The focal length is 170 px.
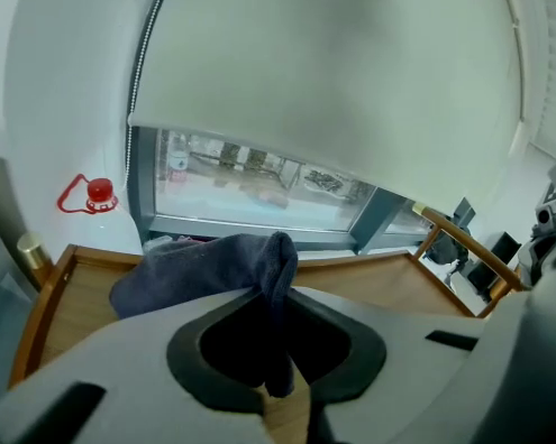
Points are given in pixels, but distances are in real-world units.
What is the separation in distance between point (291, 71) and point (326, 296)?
33.4 centimetres

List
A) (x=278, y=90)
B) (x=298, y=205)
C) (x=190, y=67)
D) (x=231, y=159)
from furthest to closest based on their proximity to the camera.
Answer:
1. (x=298, y=205)
2. (x=231, y=159)
3. (x=278, y=90)
4. (x=190, y=67)

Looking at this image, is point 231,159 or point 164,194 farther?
point 231,159

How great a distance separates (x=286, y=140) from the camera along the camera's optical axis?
308 millimetres

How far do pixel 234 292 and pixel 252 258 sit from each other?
0.02 meters

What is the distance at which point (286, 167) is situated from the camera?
850mm

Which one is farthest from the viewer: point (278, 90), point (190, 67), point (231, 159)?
point (231, 159)

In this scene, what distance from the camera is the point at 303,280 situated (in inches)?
8.66

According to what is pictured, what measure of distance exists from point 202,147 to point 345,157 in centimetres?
62.3

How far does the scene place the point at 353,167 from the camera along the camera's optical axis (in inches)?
15.58

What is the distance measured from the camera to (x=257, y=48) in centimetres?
19.2

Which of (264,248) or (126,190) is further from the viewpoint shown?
(126,190)

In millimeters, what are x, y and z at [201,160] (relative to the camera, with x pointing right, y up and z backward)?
(-360, 285, -718)

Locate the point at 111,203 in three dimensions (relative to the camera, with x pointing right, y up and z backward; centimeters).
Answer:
(-20.2, 1.7, -15.3)

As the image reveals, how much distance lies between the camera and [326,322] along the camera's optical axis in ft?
0.23

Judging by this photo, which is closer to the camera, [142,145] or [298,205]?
[142,145]

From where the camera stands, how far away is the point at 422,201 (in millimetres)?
627

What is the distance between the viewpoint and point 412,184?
0.53 metres

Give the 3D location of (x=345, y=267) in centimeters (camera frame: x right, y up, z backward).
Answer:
(11.3, -7.7, -27.5)

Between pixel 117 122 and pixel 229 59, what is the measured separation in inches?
8.65

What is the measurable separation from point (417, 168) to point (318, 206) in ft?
1.65

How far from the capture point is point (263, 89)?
9.37 inches

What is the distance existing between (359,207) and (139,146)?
0.88 m
